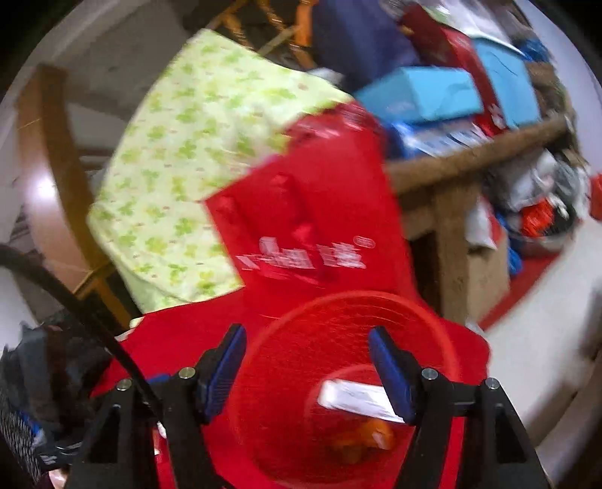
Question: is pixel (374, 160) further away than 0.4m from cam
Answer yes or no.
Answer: No.

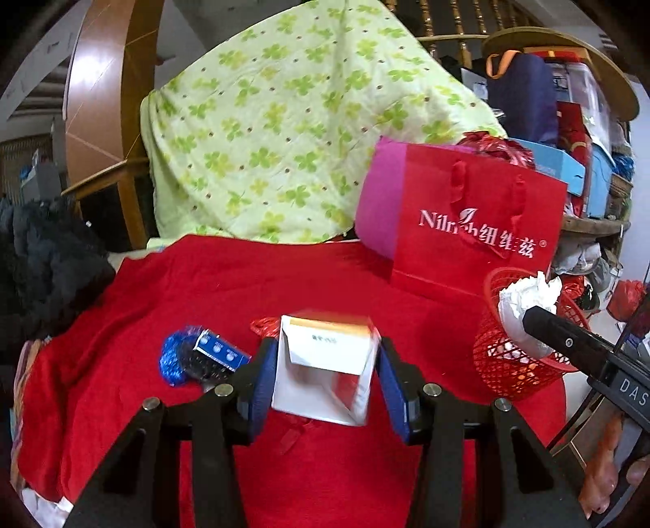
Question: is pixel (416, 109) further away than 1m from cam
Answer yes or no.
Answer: No.

